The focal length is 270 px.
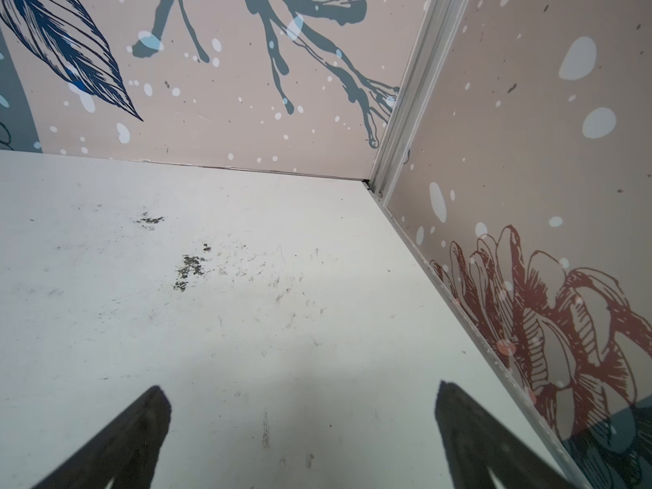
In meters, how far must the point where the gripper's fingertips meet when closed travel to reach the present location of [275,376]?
0.135

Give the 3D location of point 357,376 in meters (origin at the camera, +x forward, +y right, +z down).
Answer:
(0.236, 0.025, 0.104)

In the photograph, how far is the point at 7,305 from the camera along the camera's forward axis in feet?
0.649

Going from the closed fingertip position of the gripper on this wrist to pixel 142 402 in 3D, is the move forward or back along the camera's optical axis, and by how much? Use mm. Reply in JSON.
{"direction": "back", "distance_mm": 17}

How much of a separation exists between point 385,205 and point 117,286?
46.6cm

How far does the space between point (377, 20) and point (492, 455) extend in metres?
0.498

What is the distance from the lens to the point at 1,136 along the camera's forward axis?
355mm

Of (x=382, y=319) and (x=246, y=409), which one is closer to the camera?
(x=246, y=409)

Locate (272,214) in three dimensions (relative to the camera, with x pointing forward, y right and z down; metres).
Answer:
(0.378, -0.076, -0.040)

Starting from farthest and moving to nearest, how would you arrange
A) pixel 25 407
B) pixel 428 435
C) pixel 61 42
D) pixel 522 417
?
pixel 61 42, pixel 522 417, pixel 428 435, pixel 25 407

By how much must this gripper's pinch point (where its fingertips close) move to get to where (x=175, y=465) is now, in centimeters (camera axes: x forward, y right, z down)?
(6.6, -8.2, 7.6)

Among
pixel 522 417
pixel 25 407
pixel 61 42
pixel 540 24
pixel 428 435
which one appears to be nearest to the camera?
pixel 25 407

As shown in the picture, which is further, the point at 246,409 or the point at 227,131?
the point at 227,131

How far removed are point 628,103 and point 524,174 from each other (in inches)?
3.44

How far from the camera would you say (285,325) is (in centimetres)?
25.3

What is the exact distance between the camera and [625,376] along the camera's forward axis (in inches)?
9.61

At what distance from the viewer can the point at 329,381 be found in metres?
0.226

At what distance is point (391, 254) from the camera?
37.6cm

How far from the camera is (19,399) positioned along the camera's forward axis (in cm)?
16.1

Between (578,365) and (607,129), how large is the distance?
19.5 centimetres

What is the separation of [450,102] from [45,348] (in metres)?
0.519

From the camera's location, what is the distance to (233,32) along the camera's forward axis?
0.375 metres

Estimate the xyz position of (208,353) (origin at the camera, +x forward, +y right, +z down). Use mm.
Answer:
(215, -95, 82)

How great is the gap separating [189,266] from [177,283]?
0.023 metres

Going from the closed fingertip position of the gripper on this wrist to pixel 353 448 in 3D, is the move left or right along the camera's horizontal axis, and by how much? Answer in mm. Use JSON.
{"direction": "right", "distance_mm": 27}

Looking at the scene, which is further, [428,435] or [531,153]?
[531,153]

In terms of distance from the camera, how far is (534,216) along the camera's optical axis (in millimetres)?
305
